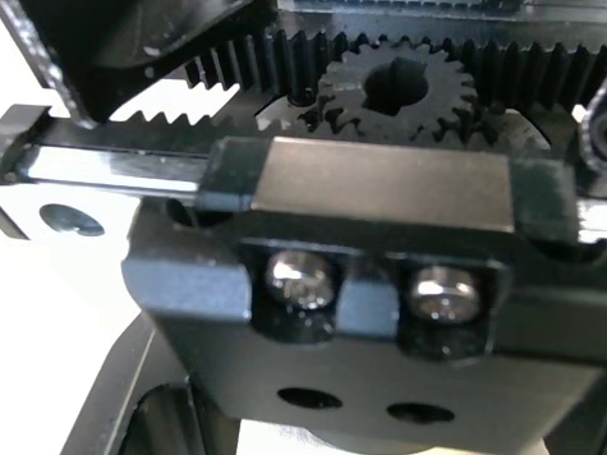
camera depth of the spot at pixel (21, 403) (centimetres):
10.7
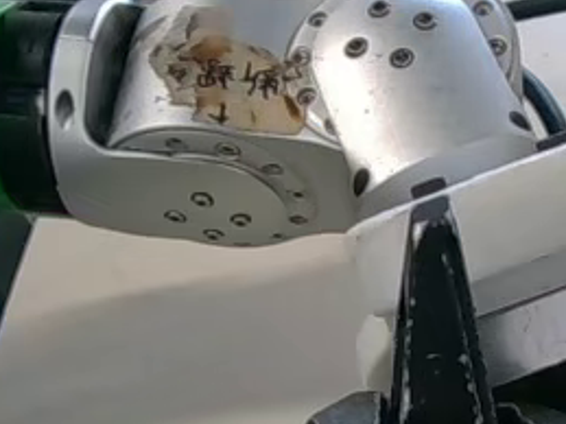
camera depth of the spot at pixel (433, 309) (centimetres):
8.5
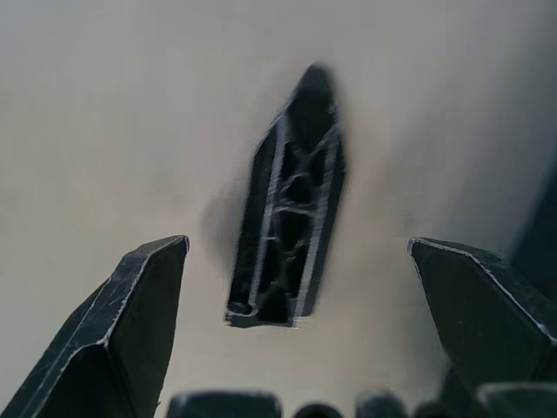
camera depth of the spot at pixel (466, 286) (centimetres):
7.6
